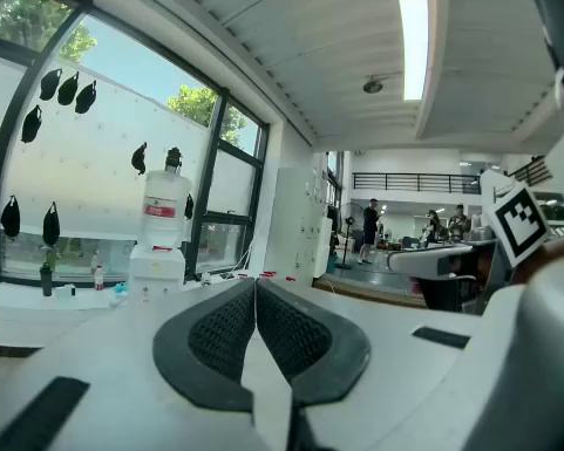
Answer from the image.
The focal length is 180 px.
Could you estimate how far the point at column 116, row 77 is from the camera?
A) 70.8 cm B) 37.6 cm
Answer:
A)
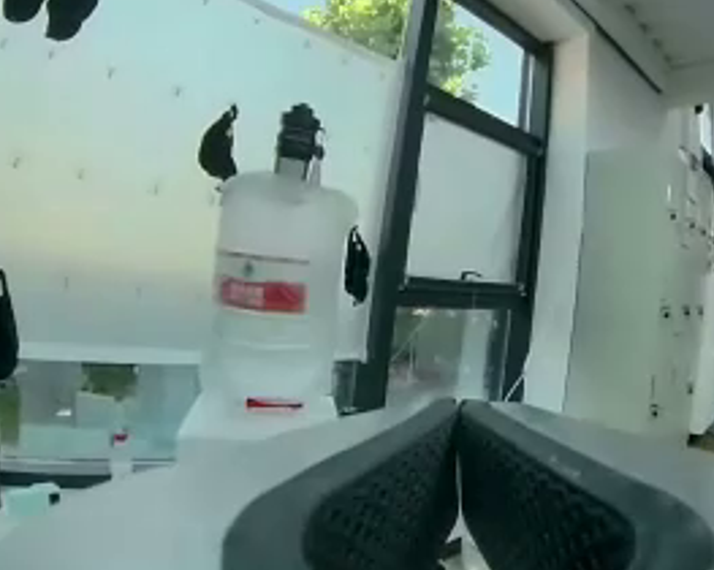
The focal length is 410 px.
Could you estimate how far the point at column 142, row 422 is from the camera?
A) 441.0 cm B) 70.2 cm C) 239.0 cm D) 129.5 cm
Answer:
D)
